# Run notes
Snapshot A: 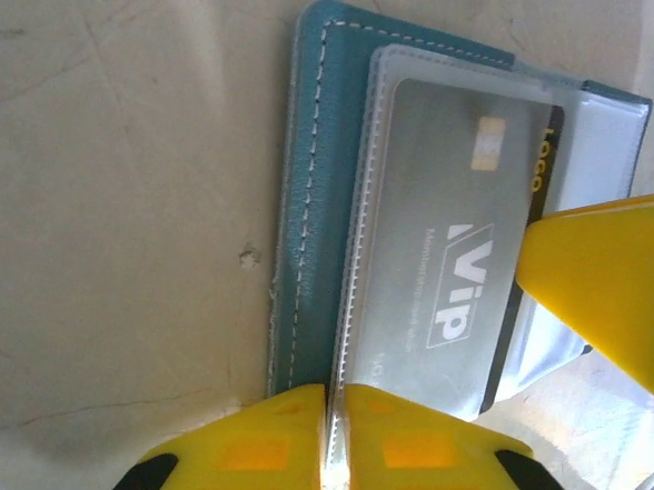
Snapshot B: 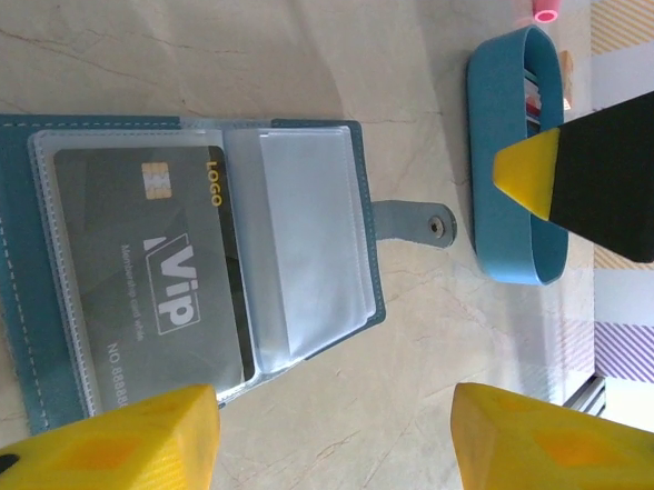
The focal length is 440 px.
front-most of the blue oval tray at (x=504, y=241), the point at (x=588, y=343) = the blue oval tray at (x=504, y=241)
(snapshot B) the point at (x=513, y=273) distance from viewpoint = 0.313 meters
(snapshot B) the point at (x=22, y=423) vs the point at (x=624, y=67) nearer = the point at (x=22, y=423)
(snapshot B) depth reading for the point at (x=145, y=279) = 0.132 meters
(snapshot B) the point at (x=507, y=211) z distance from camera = 0.301 meters
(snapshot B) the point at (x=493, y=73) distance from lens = 0.299 meters
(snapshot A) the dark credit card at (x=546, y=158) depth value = 0.110 meters
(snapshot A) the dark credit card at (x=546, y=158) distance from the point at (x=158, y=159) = 0.094 meters
